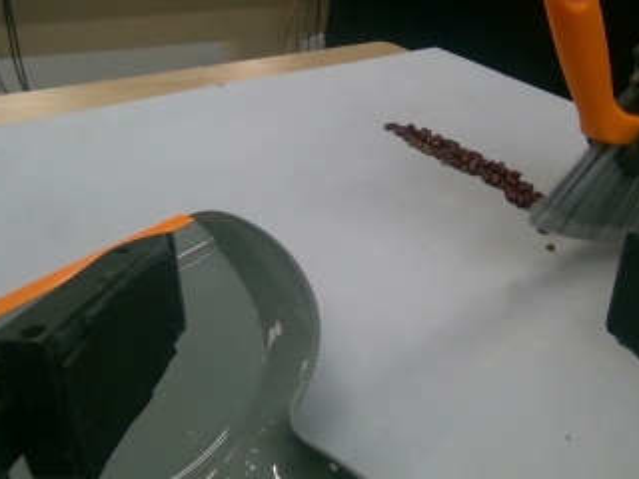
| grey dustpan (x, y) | (234, 380) |
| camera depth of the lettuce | Lettuce not found. |
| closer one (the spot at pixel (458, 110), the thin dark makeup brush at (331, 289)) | Can't see any thin dark makeup brush. |
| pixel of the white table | (226, 128) |
